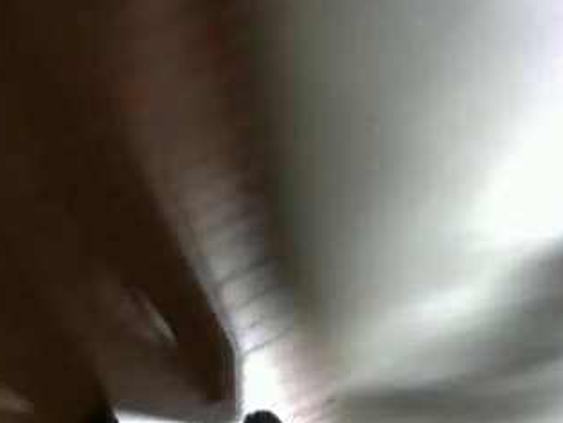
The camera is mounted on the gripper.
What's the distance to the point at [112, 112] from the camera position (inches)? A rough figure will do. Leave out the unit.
3

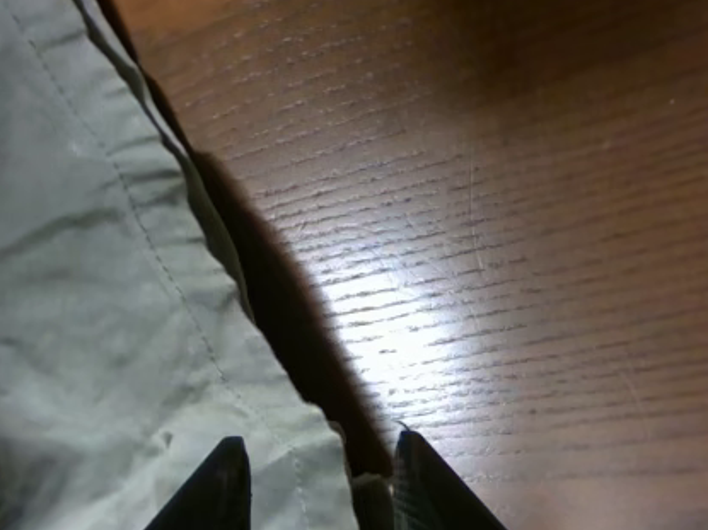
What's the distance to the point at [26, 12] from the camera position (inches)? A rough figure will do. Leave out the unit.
5

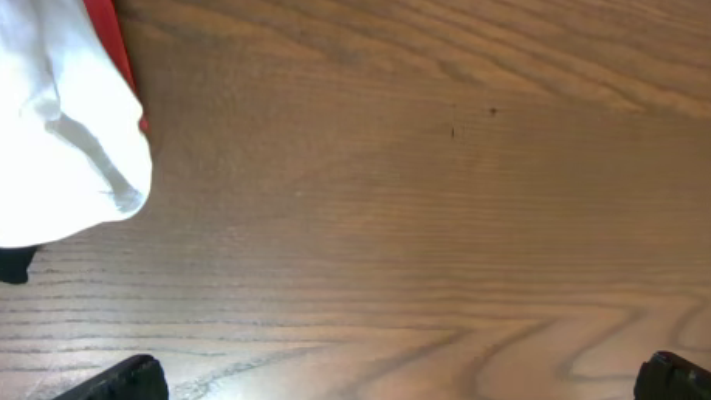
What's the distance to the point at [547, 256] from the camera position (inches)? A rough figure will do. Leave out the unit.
15

